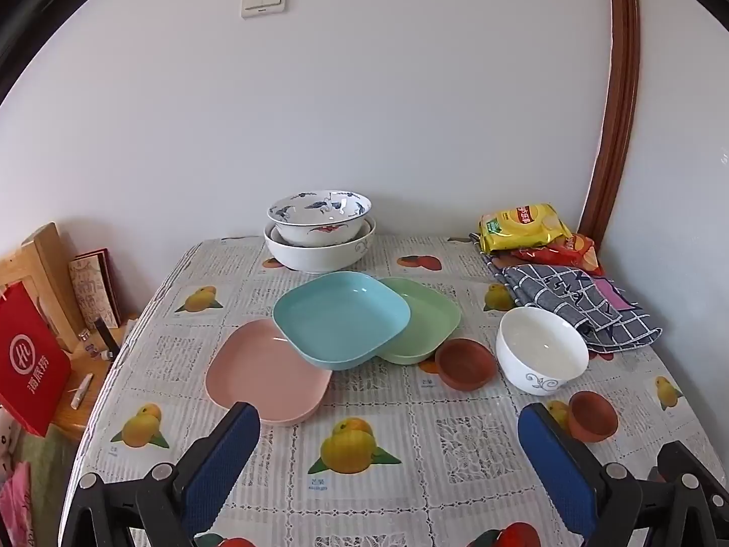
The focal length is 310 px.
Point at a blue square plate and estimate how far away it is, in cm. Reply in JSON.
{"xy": [337, 318], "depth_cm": 38.1}
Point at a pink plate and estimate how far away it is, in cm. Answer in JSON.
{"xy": [256, 367], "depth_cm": 34.3}
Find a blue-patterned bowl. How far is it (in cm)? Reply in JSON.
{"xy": [320, 211], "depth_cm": 57.5}
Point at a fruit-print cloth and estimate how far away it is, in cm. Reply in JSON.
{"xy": [373, 543], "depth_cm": 21.1}
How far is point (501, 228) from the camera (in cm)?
56.8
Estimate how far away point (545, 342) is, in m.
0.38
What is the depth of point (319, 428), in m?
0.30
